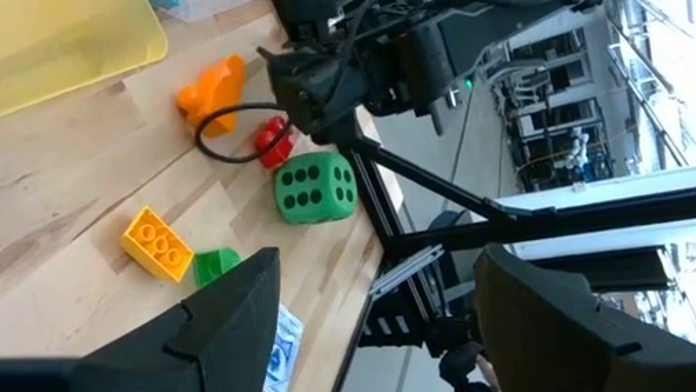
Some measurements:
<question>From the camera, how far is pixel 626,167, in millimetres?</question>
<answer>4820 millimetres or so.</answer>
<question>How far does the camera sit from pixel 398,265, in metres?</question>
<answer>That's 0.772 metres.</answer>
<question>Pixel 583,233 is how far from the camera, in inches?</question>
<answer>Maybe 26.7 inches.</answer>
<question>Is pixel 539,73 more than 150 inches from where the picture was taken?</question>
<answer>yes</answer>
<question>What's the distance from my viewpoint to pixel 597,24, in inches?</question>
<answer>Maybe 181.7 inches.</answer>
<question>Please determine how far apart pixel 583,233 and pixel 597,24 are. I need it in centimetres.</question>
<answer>That's roughly 488.1 centimetres.</answer>
